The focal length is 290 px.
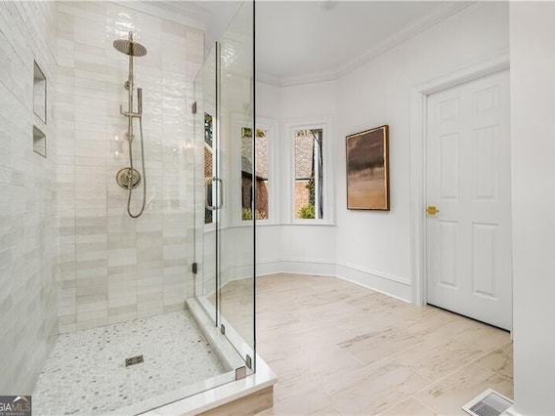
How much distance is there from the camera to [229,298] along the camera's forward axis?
1.83m

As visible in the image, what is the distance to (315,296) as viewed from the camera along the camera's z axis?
2.90 meters

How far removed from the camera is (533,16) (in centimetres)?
113

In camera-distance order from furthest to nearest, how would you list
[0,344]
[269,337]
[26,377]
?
[269,337]
[26,377]
[0,344]

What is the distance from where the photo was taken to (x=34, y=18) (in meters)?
1.54

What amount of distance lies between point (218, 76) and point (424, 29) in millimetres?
1878

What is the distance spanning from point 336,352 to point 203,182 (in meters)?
1.51

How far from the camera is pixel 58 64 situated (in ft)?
6.33

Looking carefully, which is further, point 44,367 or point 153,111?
point 153,111

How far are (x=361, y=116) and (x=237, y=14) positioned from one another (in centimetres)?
188

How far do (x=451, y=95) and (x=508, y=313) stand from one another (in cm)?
175

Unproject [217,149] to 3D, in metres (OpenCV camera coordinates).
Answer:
(-0.41, -0.40, 2.02)

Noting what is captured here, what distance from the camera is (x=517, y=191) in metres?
1.18

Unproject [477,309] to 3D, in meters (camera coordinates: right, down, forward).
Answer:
(1.57, 0.79, 2.25)

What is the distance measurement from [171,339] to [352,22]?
9.55 feet

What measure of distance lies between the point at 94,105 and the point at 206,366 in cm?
185

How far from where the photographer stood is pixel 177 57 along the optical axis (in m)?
2.31

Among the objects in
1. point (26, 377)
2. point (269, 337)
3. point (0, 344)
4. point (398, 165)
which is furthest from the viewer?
point (398, 165)

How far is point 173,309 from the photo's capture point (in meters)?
2.24

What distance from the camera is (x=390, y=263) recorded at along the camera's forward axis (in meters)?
2.86

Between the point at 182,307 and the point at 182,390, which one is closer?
the point at 182,390

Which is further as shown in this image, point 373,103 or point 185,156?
point 373,103

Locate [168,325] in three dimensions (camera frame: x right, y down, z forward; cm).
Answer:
(-76, 83, 207)
